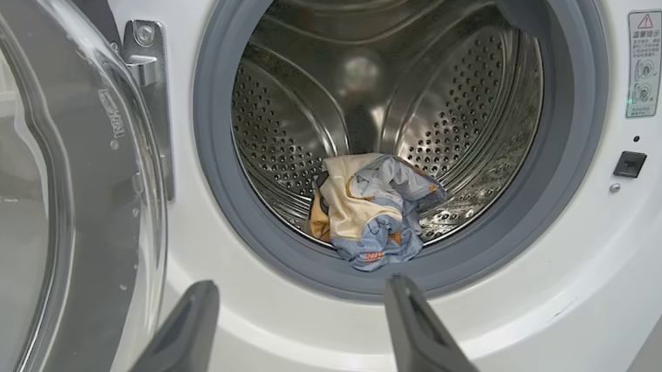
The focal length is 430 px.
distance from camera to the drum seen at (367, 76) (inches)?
23

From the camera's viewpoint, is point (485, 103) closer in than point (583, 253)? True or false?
False

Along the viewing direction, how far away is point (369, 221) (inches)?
17

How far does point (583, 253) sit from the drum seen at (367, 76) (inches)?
14

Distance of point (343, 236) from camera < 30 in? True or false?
True

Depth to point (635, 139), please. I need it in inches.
13

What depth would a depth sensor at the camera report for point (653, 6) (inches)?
12

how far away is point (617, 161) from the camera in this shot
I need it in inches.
14

